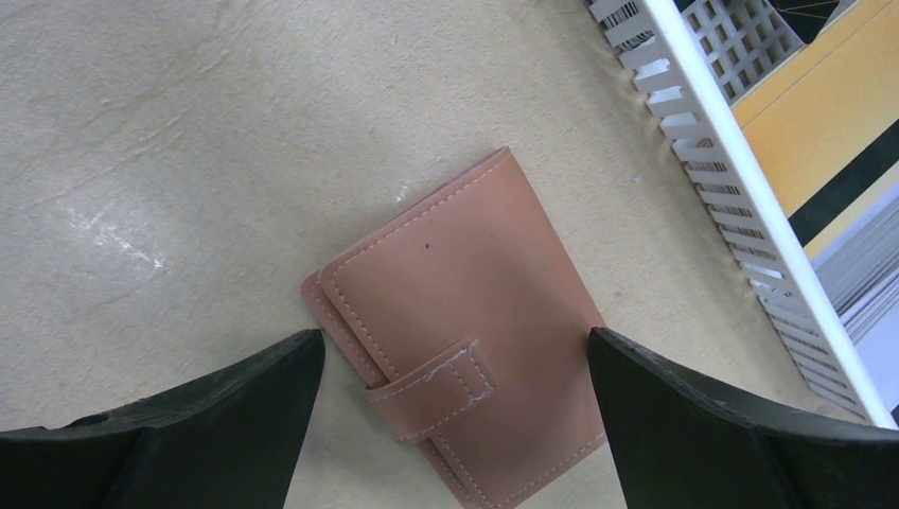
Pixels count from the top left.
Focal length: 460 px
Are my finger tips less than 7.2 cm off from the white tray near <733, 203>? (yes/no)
No
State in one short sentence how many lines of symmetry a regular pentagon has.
A regular pentagon has five lines of symmetry.
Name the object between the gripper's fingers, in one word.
Wallet
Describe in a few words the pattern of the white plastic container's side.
Rows of slotted openings
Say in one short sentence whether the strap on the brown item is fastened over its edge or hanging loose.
The strap is folded over the edge and lies flat against the front.
